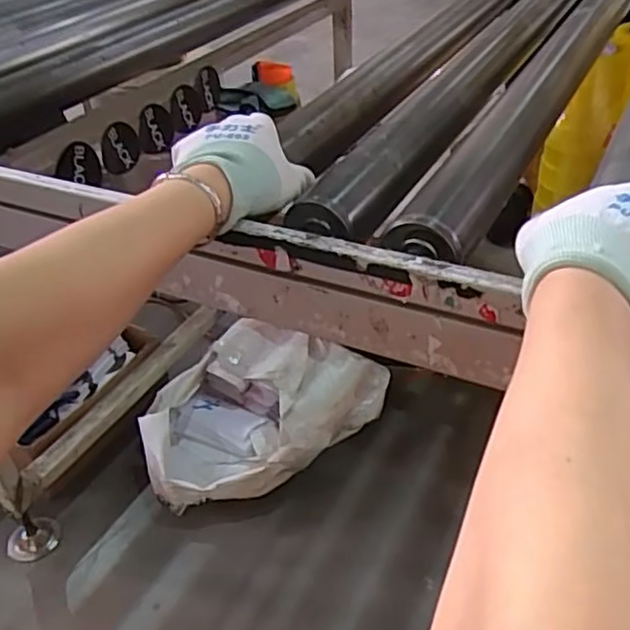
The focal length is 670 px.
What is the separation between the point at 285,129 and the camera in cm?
58.7

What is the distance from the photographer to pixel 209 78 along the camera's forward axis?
1199 millimetres

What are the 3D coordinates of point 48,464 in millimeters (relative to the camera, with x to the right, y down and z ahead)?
(-442, 249, 1112)

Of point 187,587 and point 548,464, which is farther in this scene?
point 187,587

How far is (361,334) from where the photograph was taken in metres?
0.463

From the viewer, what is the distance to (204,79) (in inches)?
47.01

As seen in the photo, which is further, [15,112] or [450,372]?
[15,112]

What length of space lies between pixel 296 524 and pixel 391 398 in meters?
0.343

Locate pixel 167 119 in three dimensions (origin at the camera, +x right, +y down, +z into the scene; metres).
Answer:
(-0.247, -0.326, 1.120)

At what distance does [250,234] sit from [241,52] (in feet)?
2.858

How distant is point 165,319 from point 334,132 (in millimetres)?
1178

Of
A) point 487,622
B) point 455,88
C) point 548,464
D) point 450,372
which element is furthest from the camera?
point 455,88

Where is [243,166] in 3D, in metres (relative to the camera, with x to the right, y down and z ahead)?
(-0.050, -0.104, 0.469)

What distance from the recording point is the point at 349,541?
105.7cm

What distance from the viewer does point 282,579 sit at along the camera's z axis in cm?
103.7

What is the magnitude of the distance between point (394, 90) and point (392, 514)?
674 millimetres

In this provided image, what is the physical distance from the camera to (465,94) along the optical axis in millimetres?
660

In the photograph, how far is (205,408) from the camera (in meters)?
1.315

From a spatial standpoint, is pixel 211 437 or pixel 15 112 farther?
pixel 211 437

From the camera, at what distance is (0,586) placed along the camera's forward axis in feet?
3.502

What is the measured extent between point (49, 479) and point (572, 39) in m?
0.992

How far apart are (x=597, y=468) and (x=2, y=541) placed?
114.7cm

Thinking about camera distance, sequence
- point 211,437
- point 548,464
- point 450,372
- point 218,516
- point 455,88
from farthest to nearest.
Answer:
point 211,437, point 218,516, point 455,88, point 450,372, point 548,464
